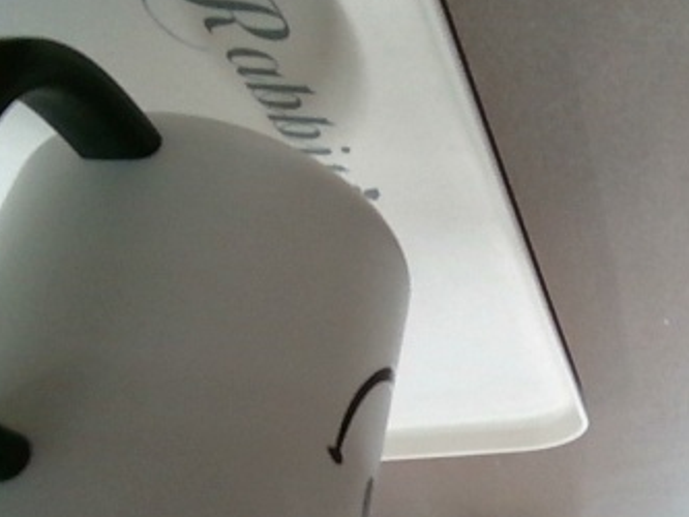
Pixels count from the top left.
In this photo, of the tray at column 425, row 236 and the spot at pixel column 220, row 52, the one closer to the camera is the spot at pixel column 220, row 52.
The distance between the lens and the cup at column 166, row 379 is 0.127 metres.
Seen from the camera, the spot at pixel column 454, row 116 lies at a depth of 0.198 metres.
The camera is separated from the spot at pixel column 561, row 391 by 0.330 metres.
The spot at pixel column 15, row 424 sits 0.120 metres from the camera.
As far as I can tell, the spot at pixel column 162, row 276 is 0.135 metres from the camera.
When the spot at pixel column 603, row 476 and the spot at pixel column 425, row 307 are compared by camera distance, the farther is the spot at pixel column 603, row 476.
